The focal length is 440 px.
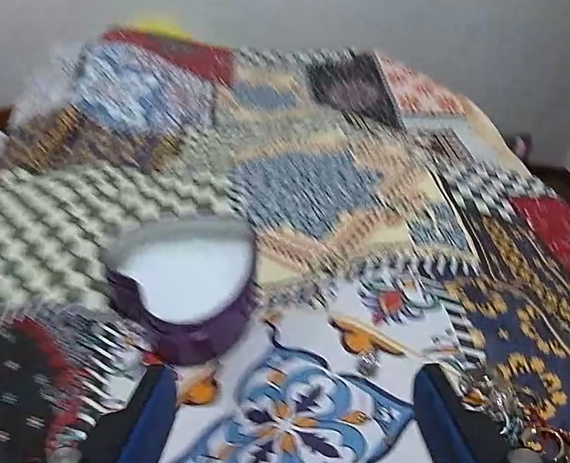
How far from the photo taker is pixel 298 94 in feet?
2.46

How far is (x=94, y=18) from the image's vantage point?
1215 millimetres

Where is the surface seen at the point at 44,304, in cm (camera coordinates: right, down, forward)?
(-15.4, 4.4, 24.5)

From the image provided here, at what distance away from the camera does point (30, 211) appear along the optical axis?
30.1 cm

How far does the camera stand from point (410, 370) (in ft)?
0.64

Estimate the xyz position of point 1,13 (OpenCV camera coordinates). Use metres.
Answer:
(-0.946, -0.745, 1.102)

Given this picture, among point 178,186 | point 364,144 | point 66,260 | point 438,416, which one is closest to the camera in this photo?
point 438,416

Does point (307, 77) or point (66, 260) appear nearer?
point (66, 260)

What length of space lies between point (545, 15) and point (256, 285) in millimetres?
1896

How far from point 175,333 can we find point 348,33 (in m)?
1.46

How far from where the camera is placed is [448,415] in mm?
86

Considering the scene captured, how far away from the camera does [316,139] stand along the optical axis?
1.473ft

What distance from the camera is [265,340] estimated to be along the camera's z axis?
23.4 cm

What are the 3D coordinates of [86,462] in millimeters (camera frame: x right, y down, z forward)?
(-38, 43, 68)

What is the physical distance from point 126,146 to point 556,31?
1891 mm

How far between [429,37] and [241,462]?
166.1cm

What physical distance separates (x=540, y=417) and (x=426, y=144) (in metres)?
0.55

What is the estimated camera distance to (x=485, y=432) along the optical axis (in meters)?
0.08

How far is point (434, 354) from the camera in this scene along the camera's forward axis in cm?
20.4

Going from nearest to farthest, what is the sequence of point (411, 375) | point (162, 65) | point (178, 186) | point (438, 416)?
point (438, 416) < point (411, 375) < point (178, 186) < point (162, 65)

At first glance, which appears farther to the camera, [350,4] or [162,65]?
[350,4]

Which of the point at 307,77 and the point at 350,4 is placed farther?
the point at 350,4

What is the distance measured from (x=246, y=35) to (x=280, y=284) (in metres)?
1.30
